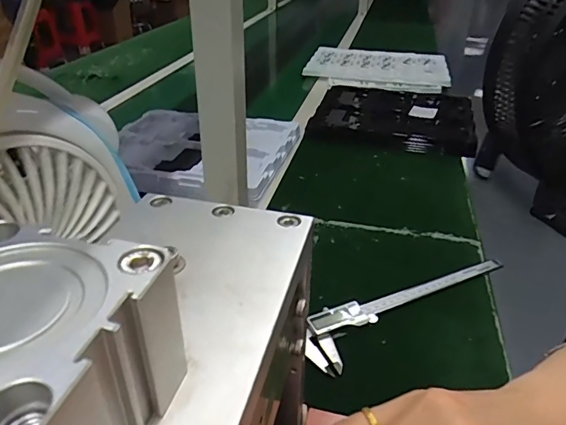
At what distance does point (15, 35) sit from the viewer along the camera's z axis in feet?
0.80

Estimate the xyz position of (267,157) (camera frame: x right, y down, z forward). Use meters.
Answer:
(-0.026, -0.090, 0.747)

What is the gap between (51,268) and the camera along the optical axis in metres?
0.11

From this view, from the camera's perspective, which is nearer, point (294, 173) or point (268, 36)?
point (294, 173)

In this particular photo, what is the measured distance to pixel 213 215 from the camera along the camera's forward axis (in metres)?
0.20

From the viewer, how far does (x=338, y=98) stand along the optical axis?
3.402 feet

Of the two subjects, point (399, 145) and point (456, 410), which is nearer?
point (456, 410)

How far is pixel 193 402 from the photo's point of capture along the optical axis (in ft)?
0.40

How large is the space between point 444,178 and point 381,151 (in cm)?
13.3

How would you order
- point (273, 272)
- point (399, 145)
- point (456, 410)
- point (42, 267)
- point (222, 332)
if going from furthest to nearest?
point (399, 145)
point (456, 410)
point (273, 272)
point (222, 332)
point (42, 267)

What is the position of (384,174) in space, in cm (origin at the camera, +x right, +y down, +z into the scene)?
(17.1, -6.4, 77.8)

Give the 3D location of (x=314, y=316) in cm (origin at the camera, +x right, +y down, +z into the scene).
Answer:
(3.2, 10.6, 46.7)

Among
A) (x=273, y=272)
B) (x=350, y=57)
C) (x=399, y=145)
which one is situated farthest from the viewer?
(x=350, y=57)

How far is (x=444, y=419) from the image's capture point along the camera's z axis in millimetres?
197

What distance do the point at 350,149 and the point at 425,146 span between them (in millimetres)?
135

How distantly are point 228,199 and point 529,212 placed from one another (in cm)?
192.2

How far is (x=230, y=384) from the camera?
0.415 ft

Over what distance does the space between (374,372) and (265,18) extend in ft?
7.00

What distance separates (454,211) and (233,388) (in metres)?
0.62

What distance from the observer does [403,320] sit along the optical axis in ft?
1.57

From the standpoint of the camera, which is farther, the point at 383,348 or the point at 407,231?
the point at 407,231

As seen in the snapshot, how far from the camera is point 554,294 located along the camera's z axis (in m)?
2.06

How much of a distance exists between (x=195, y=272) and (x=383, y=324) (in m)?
0.34
